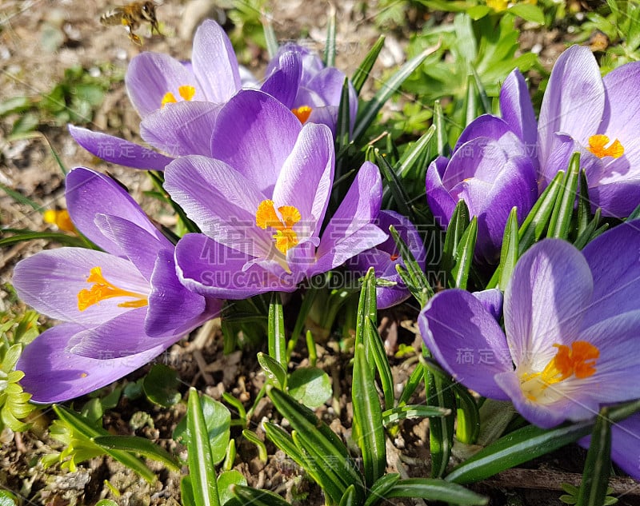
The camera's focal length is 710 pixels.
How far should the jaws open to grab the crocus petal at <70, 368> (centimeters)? 2.2 centimeters.
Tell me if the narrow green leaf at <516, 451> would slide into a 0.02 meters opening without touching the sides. Yes.
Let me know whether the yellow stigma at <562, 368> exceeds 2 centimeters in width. No.
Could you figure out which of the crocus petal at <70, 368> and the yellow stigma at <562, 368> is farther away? The crocus petal.
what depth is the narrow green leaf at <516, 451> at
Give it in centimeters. 18.0 centimeters.
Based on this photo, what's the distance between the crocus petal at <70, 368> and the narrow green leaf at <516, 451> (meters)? 0.128 meters.
